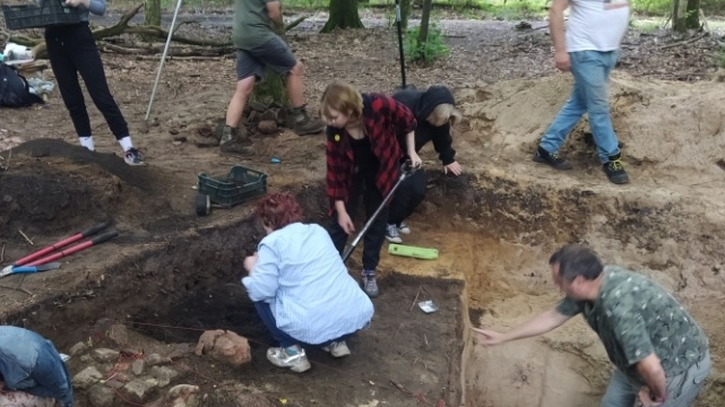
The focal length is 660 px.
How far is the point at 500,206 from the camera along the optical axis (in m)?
6.25

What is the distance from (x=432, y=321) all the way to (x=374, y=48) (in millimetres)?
7835

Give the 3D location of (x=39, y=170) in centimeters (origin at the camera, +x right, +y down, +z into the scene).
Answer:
(-255, -26, 497)

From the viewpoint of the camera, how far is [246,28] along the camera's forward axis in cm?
602

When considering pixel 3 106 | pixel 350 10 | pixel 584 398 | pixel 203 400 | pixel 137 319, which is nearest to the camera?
pixel 203 400

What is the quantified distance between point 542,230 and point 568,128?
96 cm

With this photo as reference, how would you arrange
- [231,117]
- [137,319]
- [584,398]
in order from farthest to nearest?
[231,117], [584,398], [137,319]

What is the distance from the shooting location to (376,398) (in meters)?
3.90

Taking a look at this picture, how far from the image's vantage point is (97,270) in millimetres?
4172

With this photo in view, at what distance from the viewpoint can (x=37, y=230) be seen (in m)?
4.59

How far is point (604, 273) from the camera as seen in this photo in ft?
12.2

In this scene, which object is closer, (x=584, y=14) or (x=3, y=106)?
(x=584, y=14)

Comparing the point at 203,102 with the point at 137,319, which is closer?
the point at 137,319

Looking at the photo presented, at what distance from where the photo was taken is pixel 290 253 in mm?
3616

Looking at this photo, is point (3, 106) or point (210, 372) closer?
point (210, 372)

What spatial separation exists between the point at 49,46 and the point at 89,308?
8.59ft

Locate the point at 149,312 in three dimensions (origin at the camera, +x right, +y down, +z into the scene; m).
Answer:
(-1.46, 0.75, 4.38)

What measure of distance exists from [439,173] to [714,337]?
8.42ft

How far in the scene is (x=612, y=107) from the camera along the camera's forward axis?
6.76 meters

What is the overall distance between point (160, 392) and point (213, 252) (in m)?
1.59

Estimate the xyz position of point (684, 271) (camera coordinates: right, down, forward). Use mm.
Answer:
(2588, 557, 5627)

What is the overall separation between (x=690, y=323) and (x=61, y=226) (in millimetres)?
4145

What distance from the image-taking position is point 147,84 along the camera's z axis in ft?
30.6
